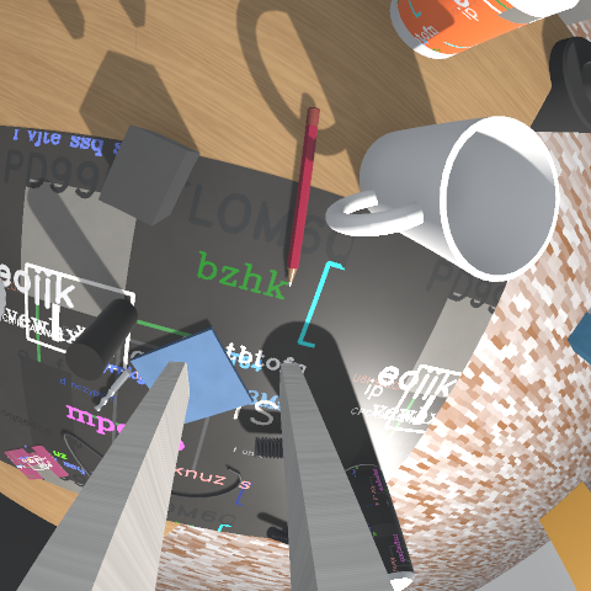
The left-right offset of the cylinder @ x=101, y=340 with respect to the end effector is 3 inches left.
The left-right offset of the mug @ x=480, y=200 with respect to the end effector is 6 inches right.
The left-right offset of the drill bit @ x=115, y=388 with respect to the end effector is 4 inches left.
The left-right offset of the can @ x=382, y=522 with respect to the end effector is 5 inches right.
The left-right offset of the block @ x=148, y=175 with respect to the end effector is 2 inches left.
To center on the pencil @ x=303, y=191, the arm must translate right.
